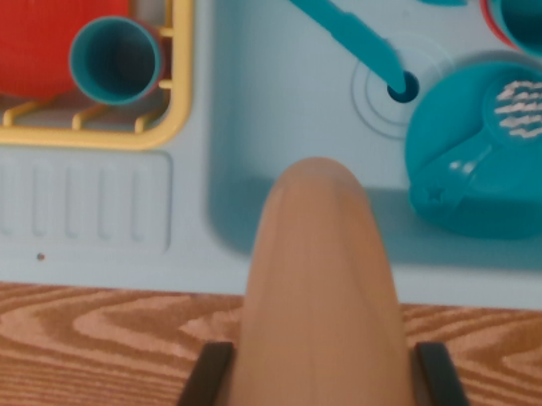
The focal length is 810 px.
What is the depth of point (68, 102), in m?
0.44
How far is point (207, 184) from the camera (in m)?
0.41
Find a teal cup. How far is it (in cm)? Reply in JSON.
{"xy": [116, 59], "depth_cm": 43.3}
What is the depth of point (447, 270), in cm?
40.8
